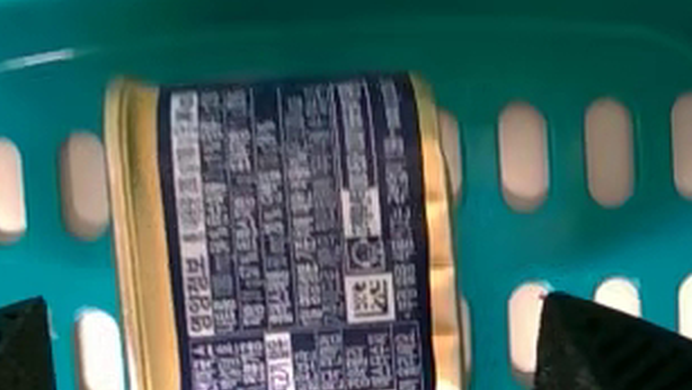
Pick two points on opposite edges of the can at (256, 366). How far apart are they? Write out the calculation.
Actual size ≈ 5.5 cm
Endpoints: (129, 379), (463, 346)
Size in the image = √((463 − 129)² + (379 − 346)²) = 336 px
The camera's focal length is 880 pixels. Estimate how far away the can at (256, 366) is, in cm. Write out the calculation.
Depth = focal length × actual size ÷ size in the image = 880 × 5.5 ÷ 336 = 14.4 cm
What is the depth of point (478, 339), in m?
0.189
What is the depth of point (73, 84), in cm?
18.8
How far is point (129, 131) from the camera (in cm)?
14.0
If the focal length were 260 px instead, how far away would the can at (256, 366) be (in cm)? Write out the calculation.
Depth = focal length × actual size ÷ size in the image = 260 × 5.5 ÷ 336 = 4.3 cm
